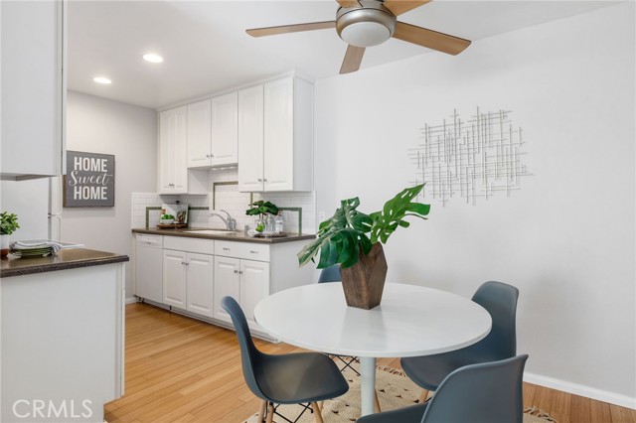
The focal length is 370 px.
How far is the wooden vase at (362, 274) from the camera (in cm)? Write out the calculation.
Edge pixels: (372, 244), (372, 308)
Physical size: about 29.8 cm
Size in pixels = 308 - 244 = 64 px
Depth = focal length * physical size / size in pixels = 370 * 29.8 / 64 = 172.3 cm
